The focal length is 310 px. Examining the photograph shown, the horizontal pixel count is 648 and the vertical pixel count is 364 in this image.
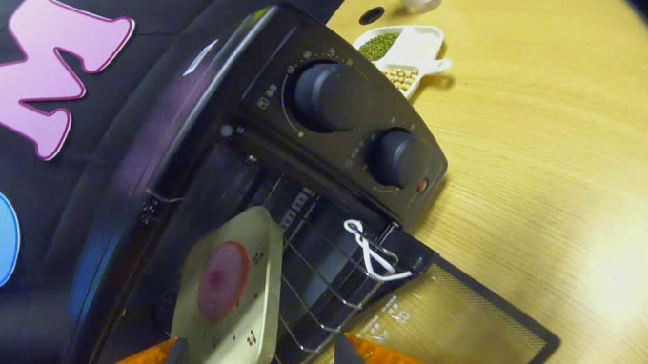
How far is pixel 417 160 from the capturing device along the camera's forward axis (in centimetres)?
17.4

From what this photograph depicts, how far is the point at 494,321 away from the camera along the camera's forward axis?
0.166 meters

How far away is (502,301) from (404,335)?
7.9cm

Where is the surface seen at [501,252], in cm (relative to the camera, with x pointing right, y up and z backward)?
(12.7, -4.9, -18.8)

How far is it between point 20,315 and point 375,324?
78.8cm

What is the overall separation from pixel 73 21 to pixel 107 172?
15.81 inches

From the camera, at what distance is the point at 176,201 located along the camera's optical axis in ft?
0.377

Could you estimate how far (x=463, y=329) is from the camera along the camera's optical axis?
17.6 centimetres

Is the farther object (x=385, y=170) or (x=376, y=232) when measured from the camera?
(x=376, y=232)

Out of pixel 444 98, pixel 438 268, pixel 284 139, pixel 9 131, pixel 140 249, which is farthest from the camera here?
pixel 9 131

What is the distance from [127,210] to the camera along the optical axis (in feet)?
0.366

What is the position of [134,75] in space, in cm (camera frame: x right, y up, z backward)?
(-35.9, 26.1, -51.0)

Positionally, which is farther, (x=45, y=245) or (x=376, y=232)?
(x=45, y=245)

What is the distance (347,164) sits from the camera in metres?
0.161

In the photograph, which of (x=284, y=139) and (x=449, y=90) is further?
(x=449, y=90)

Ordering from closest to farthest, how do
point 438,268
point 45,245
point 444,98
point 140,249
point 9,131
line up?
1. point 140,249
2. point 438,268
3. point 444,98
4. point 9,131
5. point 45,245

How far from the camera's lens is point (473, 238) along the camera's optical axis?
0.681 ft

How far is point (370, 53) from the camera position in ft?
1.269

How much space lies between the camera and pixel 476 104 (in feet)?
0.841

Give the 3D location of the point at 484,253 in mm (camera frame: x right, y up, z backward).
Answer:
(117, -53, -196)

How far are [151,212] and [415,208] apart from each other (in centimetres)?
17.1

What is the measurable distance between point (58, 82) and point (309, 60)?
0.603 metres

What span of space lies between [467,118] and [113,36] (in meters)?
0.641
